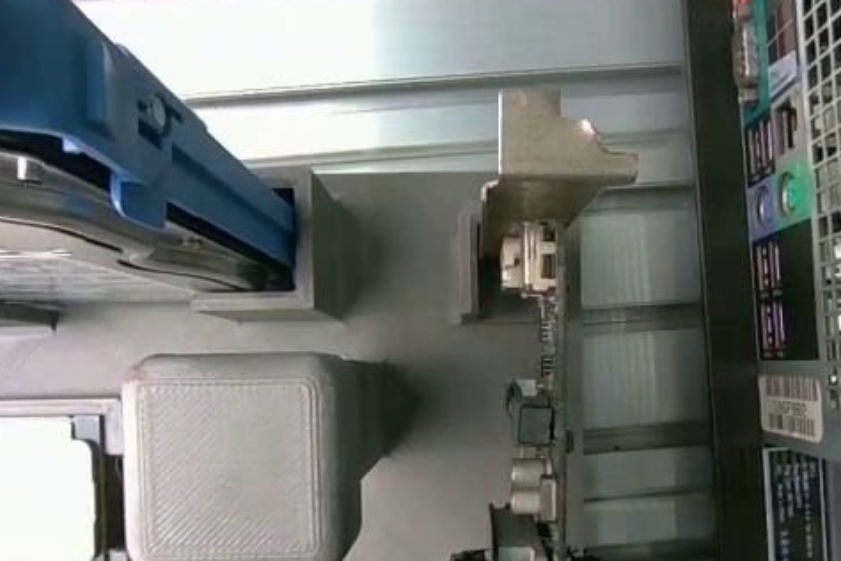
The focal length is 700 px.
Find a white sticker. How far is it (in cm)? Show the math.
Pixel: (790, 405)
Opposite edges: (791, 375), (791, 435)
Apparent size = 435 - 375 = 60 px
Real size ~ 1.7 cm
Depth = focal length * real size / apparent size = 700 * 1.7 / 60 = 19.8 cm
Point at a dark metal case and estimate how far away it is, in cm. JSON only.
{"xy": [710, 302], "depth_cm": 21.7}
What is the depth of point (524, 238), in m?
0.15
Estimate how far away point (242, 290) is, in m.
0.19
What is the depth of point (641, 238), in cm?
23.3
